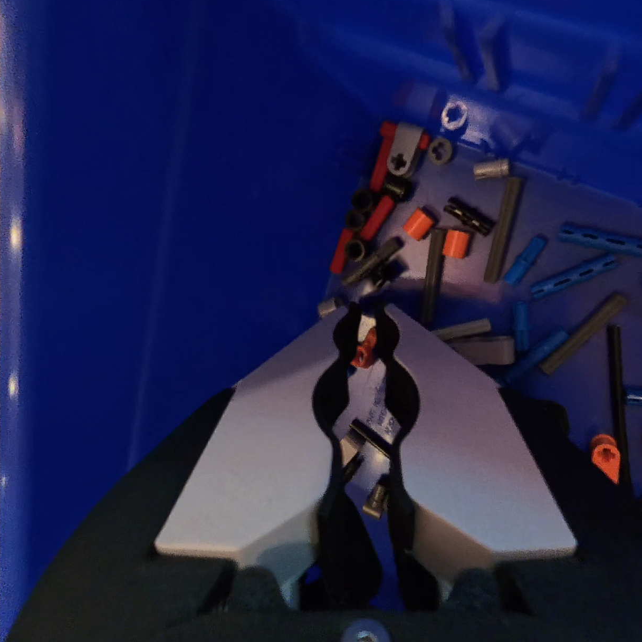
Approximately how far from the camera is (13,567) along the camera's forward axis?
0.313 feet

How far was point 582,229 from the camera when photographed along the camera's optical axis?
0.12m

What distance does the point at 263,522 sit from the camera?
0.07 m

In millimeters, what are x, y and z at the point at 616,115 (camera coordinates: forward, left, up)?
(69, -51, 34)

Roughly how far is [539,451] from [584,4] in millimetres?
66

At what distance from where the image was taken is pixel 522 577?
0.179ft

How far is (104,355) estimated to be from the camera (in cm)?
9.2

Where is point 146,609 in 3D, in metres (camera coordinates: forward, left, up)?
(0.057, 0.023, -0.039)

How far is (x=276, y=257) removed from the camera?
0.410 feet

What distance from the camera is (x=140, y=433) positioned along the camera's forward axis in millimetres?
109

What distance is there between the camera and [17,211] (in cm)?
7.1

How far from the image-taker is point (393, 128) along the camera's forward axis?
0.437 feet

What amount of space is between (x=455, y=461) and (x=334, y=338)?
49mm

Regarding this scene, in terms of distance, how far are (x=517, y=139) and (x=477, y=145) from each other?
2.3 cm

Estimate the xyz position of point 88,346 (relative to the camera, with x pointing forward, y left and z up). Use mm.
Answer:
(88, 44, -6)
